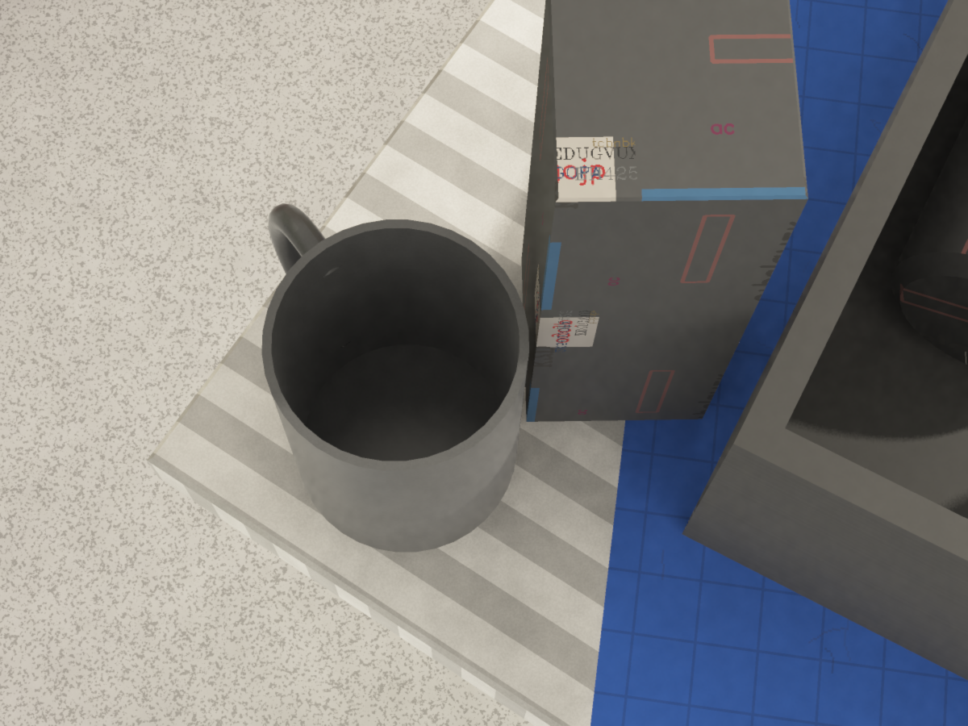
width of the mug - 8 centimeters
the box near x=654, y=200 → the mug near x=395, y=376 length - 21 centimeters
